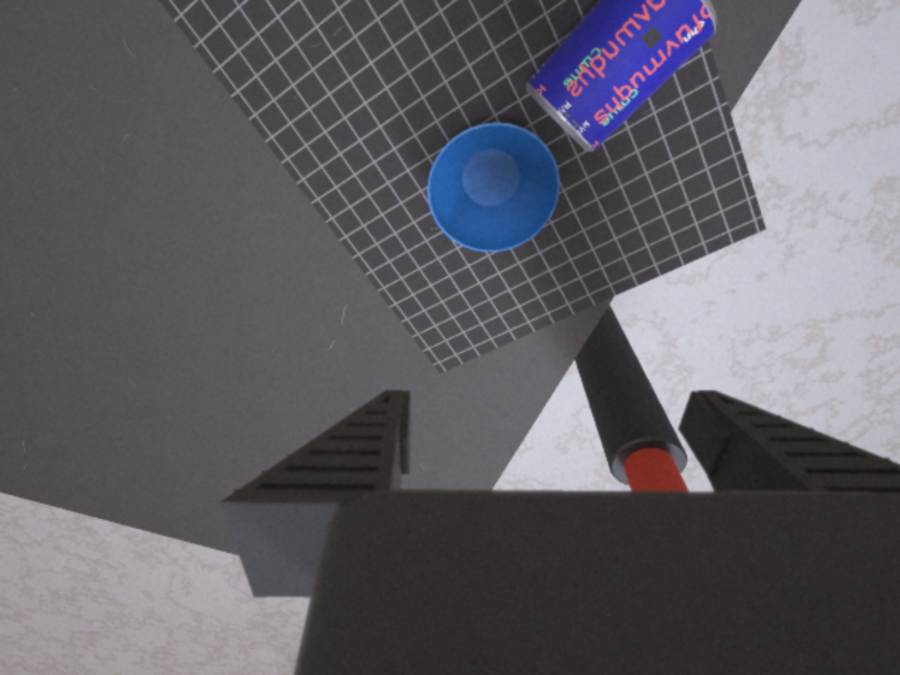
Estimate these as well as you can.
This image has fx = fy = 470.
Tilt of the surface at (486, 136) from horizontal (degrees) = 53 deg
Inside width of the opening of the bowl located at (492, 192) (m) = 0.105 metres
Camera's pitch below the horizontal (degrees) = 56 deg
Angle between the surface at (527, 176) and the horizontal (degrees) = 47 deg
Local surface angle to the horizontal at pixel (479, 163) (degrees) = 1 deg
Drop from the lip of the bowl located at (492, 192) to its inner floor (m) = 0.041 metres
